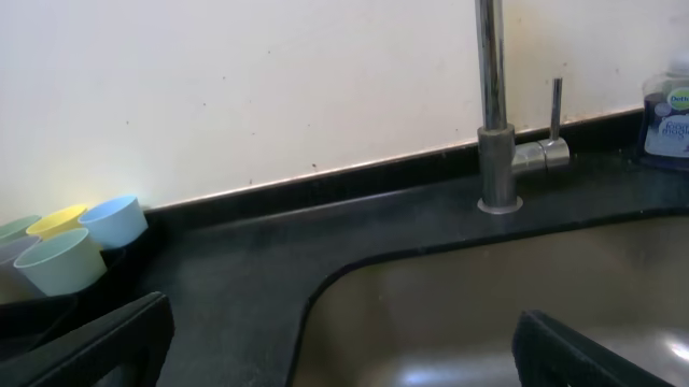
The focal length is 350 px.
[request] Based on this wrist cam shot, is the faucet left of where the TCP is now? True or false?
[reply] False.
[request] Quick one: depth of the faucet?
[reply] 0.366 m.
